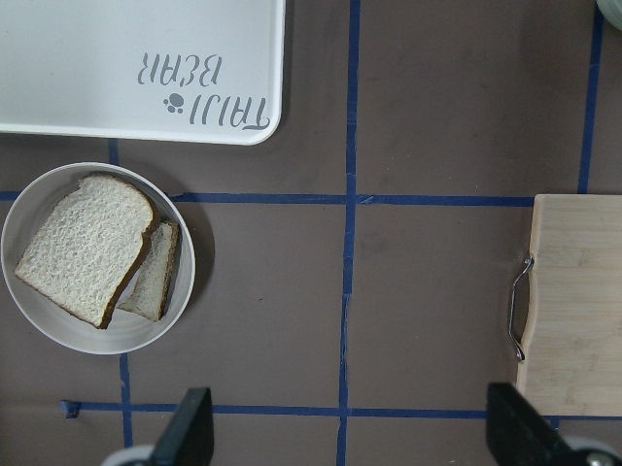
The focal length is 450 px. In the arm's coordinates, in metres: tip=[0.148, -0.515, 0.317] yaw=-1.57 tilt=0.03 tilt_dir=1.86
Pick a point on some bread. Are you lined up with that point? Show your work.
Bread: pixel (81, 259)
Spot straight below the gripper: (332, 257)
Offset right in the image ~ -0.247 m
Offset up in the image ~ 0.006 m
Image right, in the arm's axes = (cos(yaw), sin(yaw)) = (cos(-1.57), sin(-1.57)) = (0.001, -1.000)
Image up, in the arm's axes = (-sin(yaw), cos(yaw)) = (1.000, 0.001)
Move = offset right * image right + offset up * image up = -0.247 * (0.001, -1.000) + 0.006 * (1.000, 0.001) = (0.006, 0.247) m
Target = tip + move = (0.148, -0.515) + (0.006, 0.247) = (0.154, -0.268) m
Length of the move = sqrt(0.006**2 + 0.247**2) = 0.247 m
Lined up (within 0.02 m)? 0.247 >= 0.02, so no
